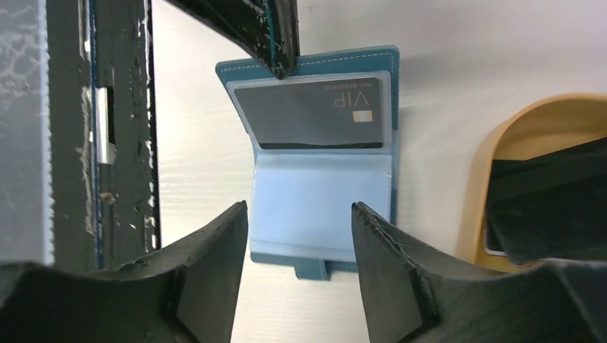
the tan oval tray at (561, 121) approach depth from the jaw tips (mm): 49
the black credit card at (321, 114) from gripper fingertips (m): 0.06
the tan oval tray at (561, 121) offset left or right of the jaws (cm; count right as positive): +15
